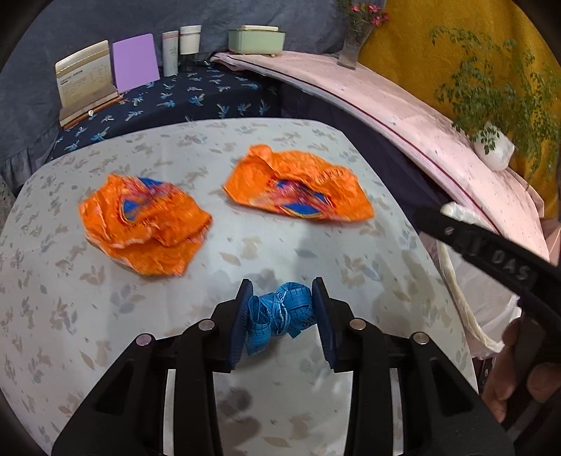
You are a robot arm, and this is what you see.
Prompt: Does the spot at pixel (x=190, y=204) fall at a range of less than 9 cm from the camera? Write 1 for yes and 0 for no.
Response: 0

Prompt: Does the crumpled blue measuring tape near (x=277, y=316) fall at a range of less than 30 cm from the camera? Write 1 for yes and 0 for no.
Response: 1

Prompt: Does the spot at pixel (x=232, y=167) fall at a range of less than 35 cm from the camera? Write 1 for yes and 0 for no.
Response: 1

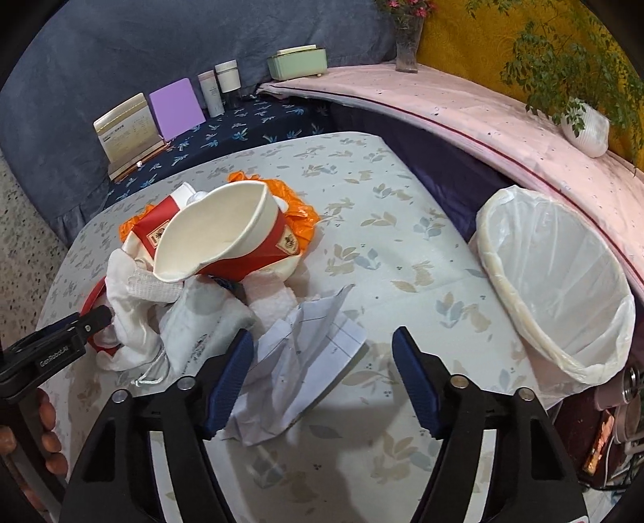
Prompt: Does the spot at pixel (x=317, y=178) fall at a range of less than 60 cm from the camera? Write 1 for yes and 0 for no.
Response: 1

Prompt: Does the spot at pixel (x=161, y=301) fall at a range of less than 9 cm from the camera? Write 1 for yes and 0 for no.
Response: 0

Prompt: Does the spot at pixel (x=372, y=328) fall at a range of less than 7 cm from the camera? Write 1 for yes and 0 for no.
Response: 0

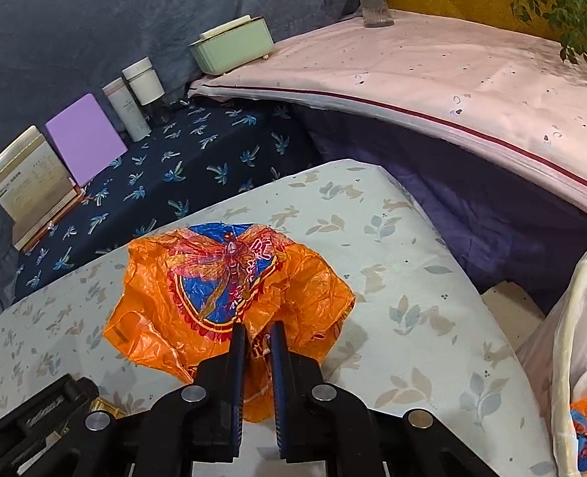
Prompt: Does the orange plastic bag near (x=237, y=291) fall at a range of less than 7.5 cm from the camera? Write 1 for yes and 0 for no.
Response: 0

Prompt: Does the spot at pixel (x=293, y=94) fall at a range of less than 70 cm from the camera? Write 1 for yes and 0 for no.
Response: 1

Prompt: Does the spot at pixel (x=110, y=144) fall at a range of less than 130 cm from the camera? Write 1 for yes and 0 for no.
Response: 1

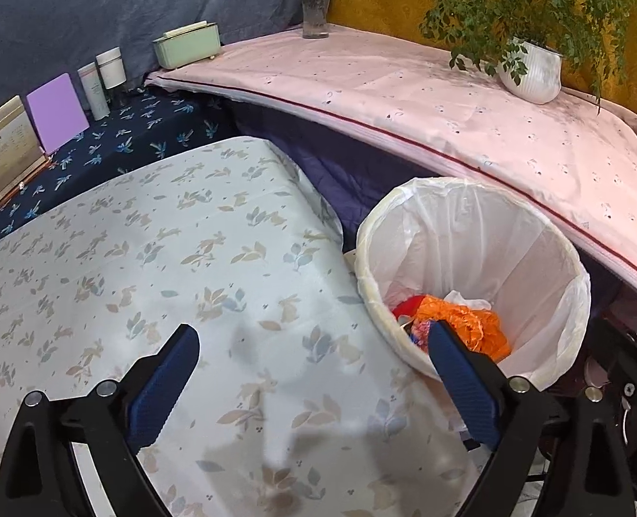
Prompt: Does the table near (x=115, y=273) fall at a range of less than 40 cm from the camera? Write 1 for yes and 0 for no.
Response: 1

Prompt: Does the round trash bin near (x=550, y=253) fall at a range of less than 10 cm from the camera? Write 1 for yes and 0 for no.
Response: 0

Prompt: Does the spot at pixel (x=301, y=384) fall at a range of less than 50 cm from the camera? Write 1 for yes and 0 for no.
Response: 1

